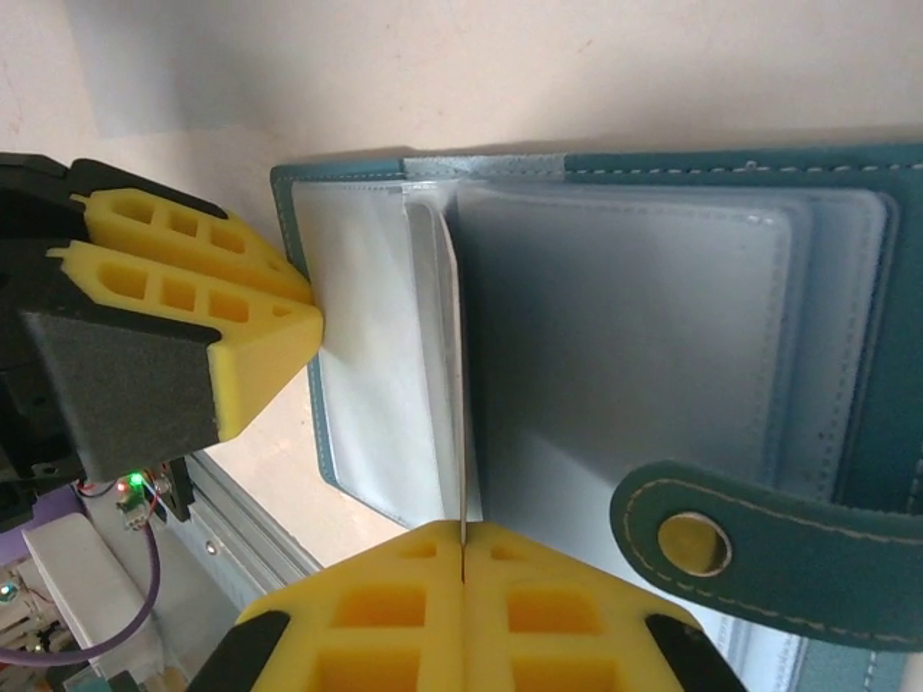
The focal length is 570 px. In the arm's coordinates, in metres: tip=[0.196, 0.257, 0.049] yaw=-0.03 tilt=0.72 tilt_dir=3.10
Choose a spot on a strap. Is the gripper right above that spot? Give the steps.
Strap: pixel (815, 570)
Going straight down, the gripper lands at: (565, 464)
Offset right in the image ≈ 0.044 m
Offset up in the image ≈ 0.018 m (measured parallel to the ground, though from here the point appears below the landing spot)
Image right, in the arm's axes = (cos(yaw), sin(yaw)) = (cos(-0.03), sin(-0.03)) = (1.000, -0.030)
Image up, in the arm's axes = (-sin(yaw), cos(yaw)) = (0.030, 1.000)
Move = offset right × image right + offset up × image up = 0.044 × (1.000, -0.030) + 0.018 × (0.030, 1.000) = (0.045, 0.017) m
New position = tip + move = (0.196, 0.257) + (0.045, 0.017) = (0.241, 0.274) m
Distance to move = √(0.045² + 0.017²) = 0.048 m
Lined up (within 0.02 m)? 0.048 ≥ 0.02, so no
